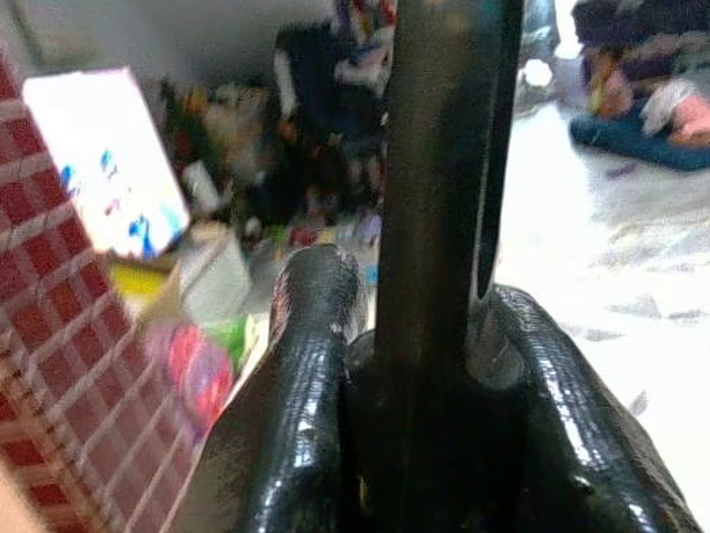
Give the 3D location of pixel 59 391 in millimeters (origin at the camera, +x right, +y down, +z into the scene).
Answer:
(-256, 108, 483)

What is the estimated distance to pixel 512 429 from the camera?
60mm

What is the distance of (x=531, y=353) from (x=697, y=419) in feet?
3.98

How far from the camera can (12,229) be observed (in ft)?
1.54

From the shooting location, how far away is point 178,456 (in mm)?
642

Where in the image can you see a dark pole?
(444, 159)

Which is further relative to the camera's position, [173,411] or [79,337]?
[173,411]

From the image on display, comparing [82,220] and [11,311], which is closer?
[11,311]

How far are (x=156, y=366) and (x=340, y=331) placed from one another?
2.029ft

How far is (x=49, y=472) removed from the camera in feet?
1.58

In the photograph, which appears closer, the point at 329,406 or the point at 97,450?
the point at 329,406

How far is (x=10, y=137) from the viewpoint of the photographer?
493mm

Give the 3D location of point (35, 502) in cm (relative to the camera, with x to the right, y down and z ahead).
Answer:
(-28.6, 21.2, 49.8)

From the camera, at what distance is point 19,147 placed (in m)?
0.50

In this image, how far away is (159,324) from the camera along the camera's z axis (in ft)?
3.00

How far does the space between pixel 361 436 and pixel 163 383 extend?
0.64 m

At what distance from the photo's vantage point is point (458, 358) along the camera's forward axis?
56 millimetres

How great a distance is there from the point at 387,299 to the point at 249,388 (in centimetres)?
2.0
